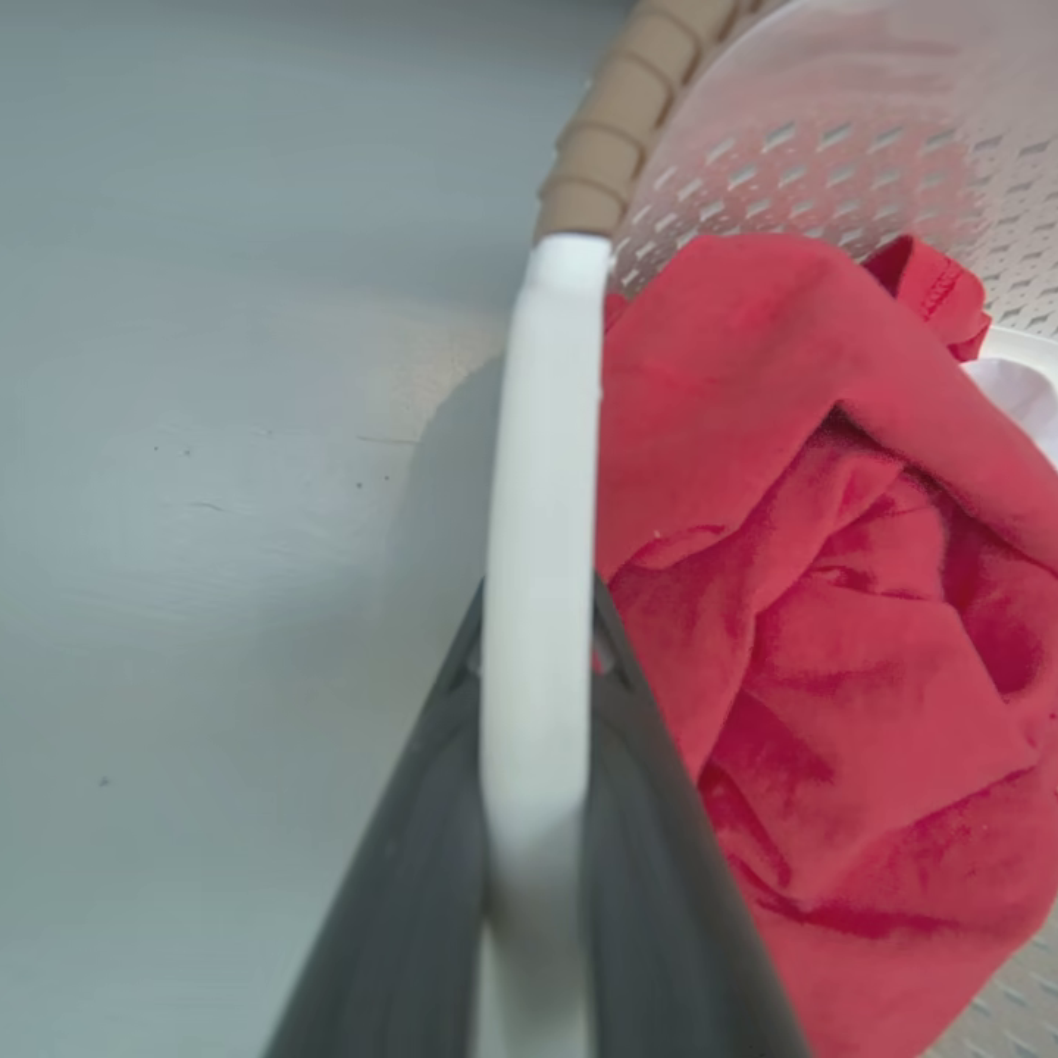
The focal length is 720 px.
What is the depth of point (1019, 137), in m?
0.148
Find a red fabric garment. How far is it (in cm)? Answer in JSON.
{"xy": [854, 563], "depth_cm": 13.3}
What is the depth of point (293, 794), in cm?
22.9
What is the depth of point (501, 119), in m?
0.228
